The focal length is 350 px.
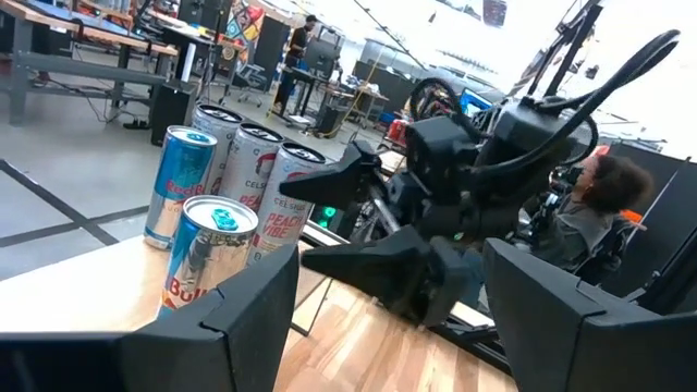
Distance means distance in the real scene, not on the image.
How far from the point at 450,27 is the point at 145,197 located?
15.385 ft

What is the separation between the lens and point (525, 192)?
0.941 feet

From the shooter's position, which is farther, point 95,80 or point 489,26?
point 489,26

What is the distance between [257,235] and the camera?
0.421 metres

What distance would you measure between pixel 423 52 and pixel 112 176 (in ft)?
14.653

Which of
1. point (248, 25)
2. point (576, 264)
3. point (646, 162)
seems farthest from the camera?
point (248, 25)

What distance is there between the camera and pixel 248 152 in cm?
40.2

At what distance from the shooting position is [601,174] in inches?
68.99

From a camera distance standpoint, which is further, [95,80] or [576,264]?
[95,80]

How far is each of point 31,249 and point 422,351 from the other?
1.859m

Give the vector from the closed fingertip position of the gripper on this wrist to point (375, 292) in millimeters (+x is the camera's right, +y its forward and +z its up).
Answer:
(7, 134, -45)

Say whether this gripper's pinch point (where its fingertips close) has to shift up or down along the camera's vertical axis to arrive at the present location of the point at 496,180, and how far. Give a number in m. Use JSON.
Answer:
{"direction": "up", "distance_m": 0.034}

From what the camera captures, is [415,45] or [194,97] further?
[415,45]

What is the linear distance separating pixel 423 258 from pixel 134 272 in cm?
29.7

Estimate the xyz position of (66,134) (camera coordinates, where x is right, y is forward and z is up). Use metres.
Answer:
(-2.247, 2.764, 0.509)

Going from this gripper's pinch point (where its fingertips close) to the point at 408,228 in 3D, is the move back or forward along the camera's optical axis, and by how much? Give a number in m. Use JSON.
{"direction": "forward", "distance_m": 0.127}

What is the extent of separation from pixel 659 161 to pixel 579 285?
4623mm

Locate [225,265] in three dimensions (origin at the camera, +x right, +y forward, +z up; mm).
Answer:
(-88, 248, -47)

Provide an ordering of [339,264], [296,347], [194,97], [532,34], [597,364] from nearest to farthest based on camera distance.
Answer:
[597,364] → [339,264] → [296,347] → [194,97] → [532,34]

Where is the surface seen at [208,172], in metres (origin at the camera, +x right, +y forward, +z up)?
(-0.159, 0.394, 0.029)

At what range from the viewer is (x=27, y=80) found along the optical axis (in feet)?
8.674

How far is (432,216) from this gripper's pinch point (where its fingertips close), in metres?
0.173

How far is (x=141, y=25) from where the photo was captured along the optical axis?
10.778ft

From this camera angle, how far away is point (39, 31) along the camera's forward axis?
2.681 m

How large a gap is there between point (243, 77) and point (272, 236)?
18.850 ft

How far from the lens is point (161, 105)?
317.6 centimetres

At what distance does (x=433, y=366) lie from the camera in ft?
2.030
